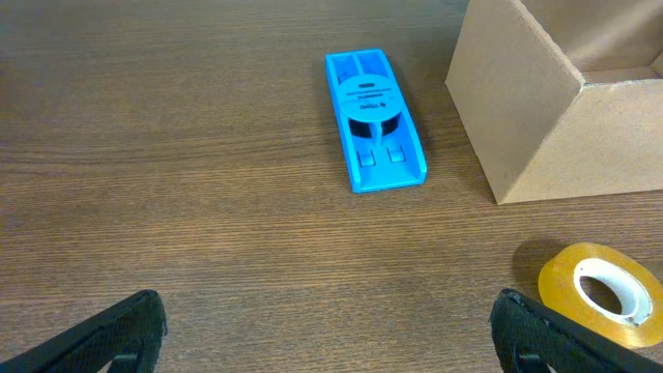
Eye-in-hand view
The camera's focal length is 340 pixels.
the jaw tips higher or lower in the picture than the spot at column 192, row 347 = Higher.
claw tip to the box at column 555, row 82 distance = 158 millimetres.
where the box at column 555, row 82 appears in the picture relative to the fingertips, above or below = Above.
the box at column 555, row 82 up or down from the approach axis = Up.
